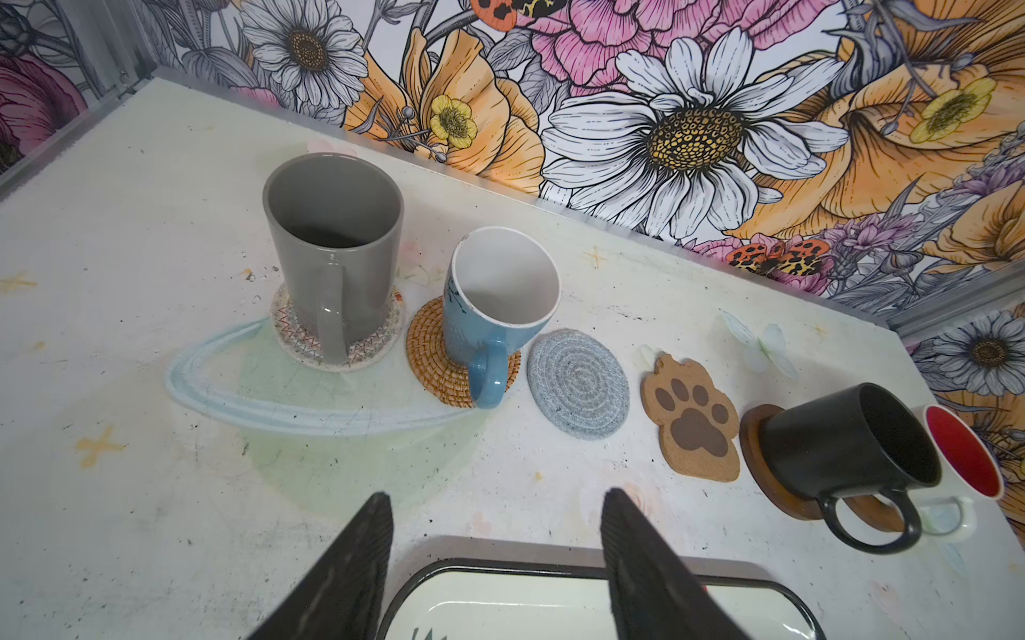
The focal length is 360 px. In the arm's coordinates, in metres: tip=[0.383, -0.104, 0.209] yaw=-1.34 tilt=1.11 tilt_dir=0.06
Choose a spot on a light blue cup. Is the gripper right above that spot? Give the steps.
Light blue cup: at (493, 329)
Where the gripper would land: (406, 557)
Gap right in the image ≈ 0.028 m
Gap up in the image ≈ 0.115 m
Image right, in the arm's axes = (cos(yaw), sin(yaw)) = (cos(-1.34), sin(-1.34)) = (0.229, -0.973)
Image up, in the arm's axes = (-sin(yaw), cos(yaw)) = (0.973, 0.229)
Move = gap right × image right + gap up × image up = 0.028 × (0.229, -0.973) + 0.115 × (0.973, 0.229) = (0.118, -0.001) m
New position = tip + move = (0.383, -0.104) + (0.118, -0.001) = (0.501, -0.105) m
Distance to move = √(0.118² + (-0.001)²) = 0.118 m
Lined up (within 0.02 m)? 0.118 ≥ 0.02, so no
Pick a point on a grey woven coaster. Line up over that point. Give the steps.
Grey woven coaster: at (574, 372)
Where the gripper would land: (406, 557)
Gap right in the image ≈ 0.143 m
Gap up in the image ≈ 0.146 m
Image right, in the arm's axes = (cos(yaw), sin(yaw)) = (cos(-1.34), sin(-1.34)) = (0.229, -0.973)
Image up, in the arm's axes = (-sin(yaw), cos(yaw)) = (0.973, 0.229)
Move = gap right × image right + gap up × image up = 0.143 × (0.229, -0.973) + 0.146 × (0.973, 0.229) = (0.175, -0.106) m
New position = tip + move = (0.383, -0.104) + (0.175, -0.106) = (0.558, -0.210) m
Distance to move = √(0.175² + (-0.106)²) = 0.205 m
Lined up already (within 0.02 m)? 0.205 ≥ 0.02, so no
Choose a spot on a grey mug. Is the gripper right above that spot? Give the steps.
Grey mug: at (332, 201)
Where the gripper would land: (406, 557)
Gap right in the image ≈ -0.090 m
Gap up in the image ≈ 0.198 m
Image right, in the arm's axes = (cos(yaw), sin(yaw)) = (cos(-1.34), sin(-1.34)) = (0.229, -0.973)
Image up, in the arm's axes = (-sin(yaw), cos(yaw)) = (0.973, 0.229)
Move = gap right × image right + gap up × image up = -0.090 × (0.229, -0.973) + 0.198 × (0.973, 0.229) = (0.172, 0.133) m
New position = tip + move = (0.383, -0.104) + (0.172, 0.133) = (0.555, 0.029) m
Distance to move = √(0.172² + 0.133²) = 0.217 m
Lined up (within 0.02 m)? 0.217 ≥ 0.02, so no
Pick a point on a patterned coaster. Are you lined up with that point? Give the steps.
Patterned coaster: at (443, 376)
Where the gripper would land: (406, 557)
Gap right in the image ≈ 0.014 m
Gap up in the image ≈ 0.124 m
Image right, in the arm's axes = (cos(yaw), sin(yaw)) = (cos(-1.34), sin(-1.34)) = (0.229, -0.973)
Image up, in the arm's axes = (-sin(yaw), cos(yaw)) = (0.973, 0.229)
Move = gap right × image right + gap up × image up = 0.014 × (0.229, -0.973) + 0.124 × (0.973, 0.229) = (0.124, 0.015) m
New position = tip + move = (0.383, -0.104) + (0.124, 0.015) = (0.507, -0.089) m
Distance to move = √(0.124² + 0.015²) = 0.125 m
Lined up (within 0.02 m)? 0.125 ≥ 0.02, so no
